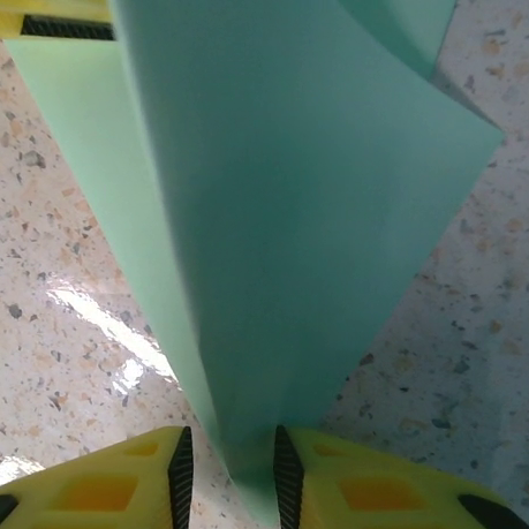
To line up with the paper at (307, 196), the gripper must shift right.
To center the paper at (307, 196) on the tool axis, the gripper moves 1.4 cm right and 4.9 cm up.
